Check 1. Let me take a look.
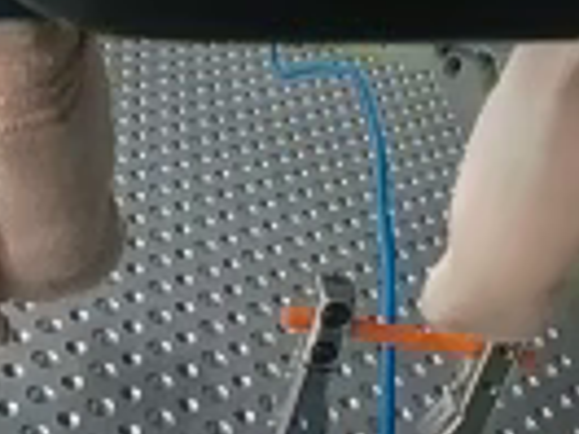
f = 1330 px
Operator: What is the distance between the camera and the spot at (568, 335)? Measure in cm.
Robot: 57.4 cm
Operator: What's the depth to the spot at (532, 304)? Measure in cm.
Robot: 15.8 cm
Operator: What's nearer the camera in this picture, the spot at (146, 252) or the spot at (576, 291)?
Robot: the spot at (146, 252)
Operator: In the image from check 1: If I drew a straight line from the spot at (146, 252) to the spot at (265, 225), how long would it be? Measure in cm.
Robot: 7.0 cm
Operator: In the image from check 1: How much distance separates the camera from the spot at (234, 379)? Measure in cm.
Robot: 47.3 cm
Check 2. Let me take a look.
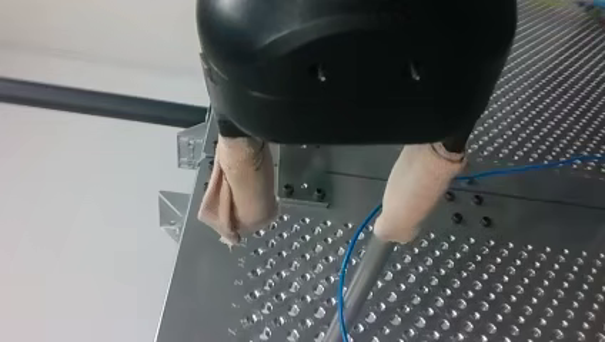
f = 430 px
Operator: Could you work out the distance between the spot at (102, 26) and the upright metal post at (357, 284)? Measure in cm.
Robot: 137.0 cm
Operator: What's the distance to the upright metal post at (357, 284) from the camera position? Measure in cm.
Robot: 22.3 cm
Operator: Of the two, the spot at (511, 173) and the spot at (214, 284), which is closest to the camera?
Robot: the spot at (214, 284)
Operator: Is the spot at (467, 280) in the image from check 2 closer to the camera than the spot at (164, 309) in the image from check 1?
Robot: yes
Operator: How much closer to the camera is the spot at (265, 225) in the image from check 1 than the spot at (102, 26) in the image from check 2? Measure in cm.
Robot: 73.0 cm
